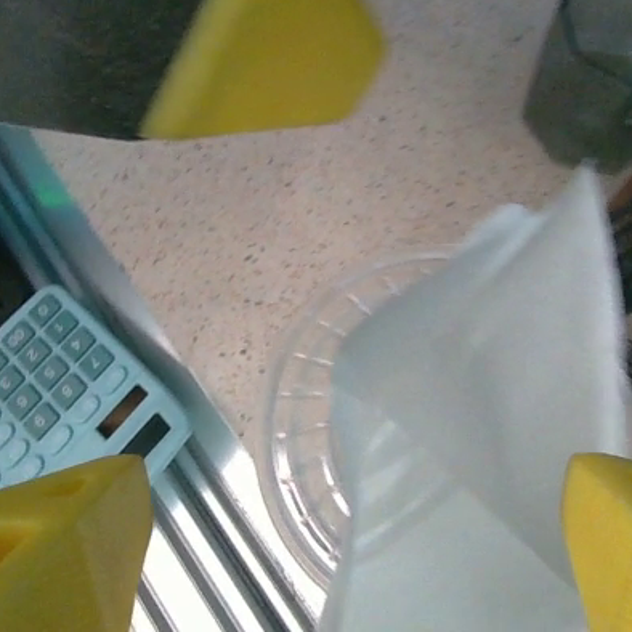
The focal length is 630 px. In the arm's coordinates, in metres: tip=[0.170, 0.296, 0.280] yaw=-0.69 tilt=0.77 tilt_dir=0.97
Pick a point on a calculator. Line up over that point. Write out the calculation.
Calculator: at (39, 376)
Spot straight below the gripper: (397, 463)
Error right in the picture ≈ -0.205 m
Error up in the picture ≈ 0.049 m
Picture right, in the arm's axes = (cos(yaw), sin(yaw)) = (cos(-0.69), sin(-0.69)) = (0.771, -0.637)
Picture up, in the arm's axes = (-sin(yaw), cos(yaw)) = (0.637, 0.771)
Move = error right * picture right + error up * picture up = -0.205 * (0.771, -0.637) + 0.049 * (0.637, 0.771) = (-0.127, 0.168) m
New position = tip + move = (0.170, 0.296) + (-0.127, 0.168) = (0.043, 0.464) m
Distance to move = sqrt((-0.127)^2 + 0.168^2) = 0.211 m
Lined up to begin with (within 0.02 m)? 0.211 >= 0.02, so no
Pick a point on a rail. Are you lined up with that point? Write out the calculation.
Rail: at (207, 520)
Spot straight below the gripper: (397, 463)
Error right in the picture ≈ -0.107 m
Error up in the picture ≈ -0.030 m
Picture right, in the arm's axes = (cos(yaw), sin(yaw)) = (cos(-0.69), sin(-0.69)) = (0.771, -0.637)
Picture up, in the arm's axes = (-sin(yaw), cos(yaw)) = (0.637, 0.771)
Move = error right * picture right + error up * picture up = -0.107 * (0.771, -0.637) + (-0.030) * (0.637, 0.771) = (-0.102, 0.045) m
New position = tip + move = (0.170, 0.296) + (-0.102, 0.045) = (0.068, 0.341) m
Distance to move = sqrt((-0.102)^2 + 0.045^2) = 0.111 m
Lined up (within 0.02 m)? 0.111 >= 0.02, so no
